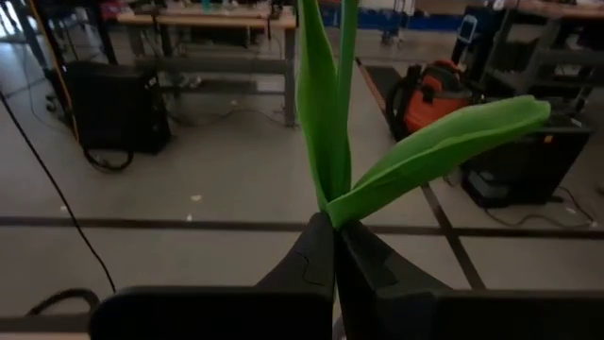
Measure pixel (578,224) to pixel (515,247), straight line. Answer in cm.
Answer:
The distance is about 55 centimeters.
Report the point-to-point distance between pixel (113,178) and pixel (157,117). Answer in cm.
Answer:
Around 50 centimeters.
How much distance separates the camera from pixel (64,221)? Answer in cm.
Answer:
Roughly 163 centimeters from the viewpoint.
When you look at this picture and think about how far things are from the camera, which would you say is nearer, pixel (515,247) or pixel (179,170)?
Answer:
Closer: pixel (515,247)
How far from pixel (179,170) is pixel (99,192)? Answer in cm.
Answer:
Roughly 48 centimeters in a straight line.
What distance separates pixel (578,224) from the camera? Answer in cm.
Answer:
It's about 181 centimeters away.
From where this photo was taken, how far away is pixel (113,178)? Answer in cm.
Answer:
Around 195 centimeters.
